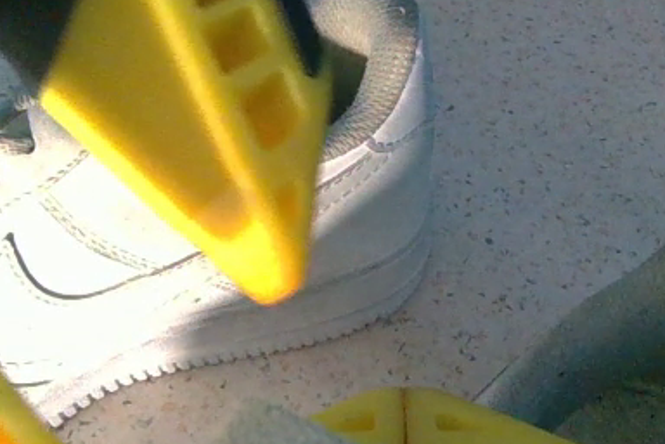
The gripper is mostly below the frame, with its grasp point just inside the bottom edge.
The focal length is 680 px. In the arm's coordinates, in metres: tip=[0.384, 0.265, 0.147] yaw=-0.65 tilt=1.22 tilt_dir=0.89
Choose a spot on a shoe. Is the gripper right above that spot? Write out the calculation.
Shoe: pixel (42, 250)
Going straight down, the gripper lands: below the image
Gap right in the image ≈ -0.087 m
Gap up in the image ≈ 0.063 m
Image right, in the arm's axes = (cos(yaw), sin(yaw)) = (cos(-0.65), sin(-0.65)) = (0.796, -0.605)
Image up, in the arm's axes = (-sin(yaw), cos(yaw)) = (0.605, 0.796)
Move = gap right · image right + gap up · image up = -0.087 · (0.796, -0.605) + 0.063 · (0.605, 0.796) = (-0.031, 0.103) m
New position = tip + move = (0.384, 0.265) + (-0.031, 0.103) = (0.353, 0.368) m
Distance to move = √((-0.031)² + 0.103²) = 0.108 m
Lined up (within 0.02 m)? 0.108 ≥ 0.02, so no
